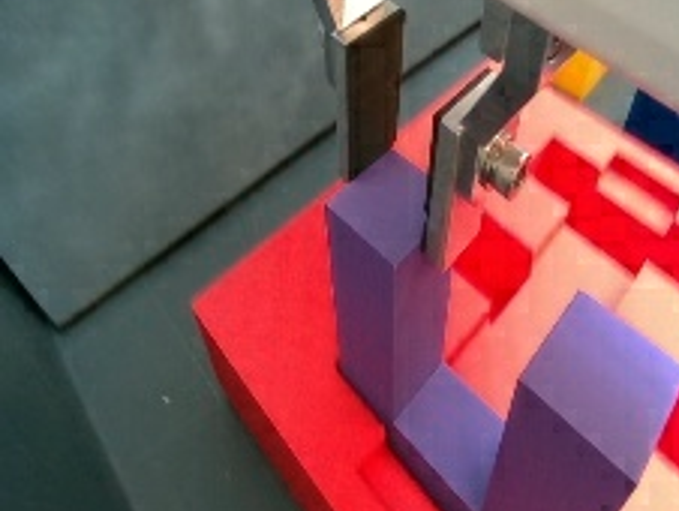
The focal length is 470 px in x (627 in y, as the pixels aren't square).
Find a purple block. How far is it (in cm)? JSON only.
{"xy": [392, 302], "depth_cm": 14.4}
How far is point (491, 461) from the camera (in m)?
0.175
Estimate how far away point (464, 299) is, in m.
0.213
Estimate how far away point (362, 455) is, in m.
0.176
